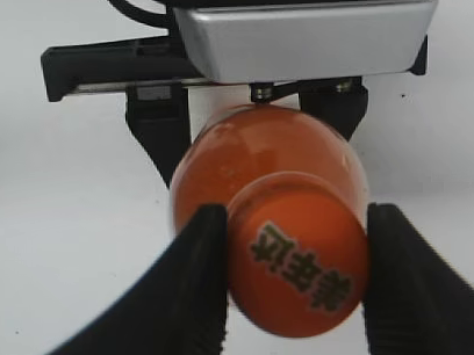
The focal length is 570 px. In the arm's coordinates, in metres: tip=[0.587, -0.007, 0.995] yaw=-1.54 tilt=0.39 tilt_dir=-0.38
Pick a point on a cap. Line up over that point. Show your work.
Cap: at (296, 270)
Where the gripper would land: (299, 250)
Offset right in the picture ≈ -0.003 m
Offset up in the picture ≈ 0.000 m
Picture right, in the arm's axes = (cos(yaw), sin(yaw)) = (cos(-1.54), sin(-1.54)) = (0.031, -1.000)
Picture up, in the arm's axes = (-sin(yaw), cos(yaw)) = (1.000, 0.031)
Move = offset right × picture right + offset up × picture up = -0.003 × (0.031, -1.000) + 0.000 × (1.000, 0.031) = (0.000, 0.003) m
Goal = tip + move = (0.587, -0.007) + (0.000, 0.003) = (0.587, -0.004) m
Length of the move = √(0.000² + 0.003²) = 0.003 m
Lined up to begin with (within 0.02 m)? 0.003 < 0.02, so yes
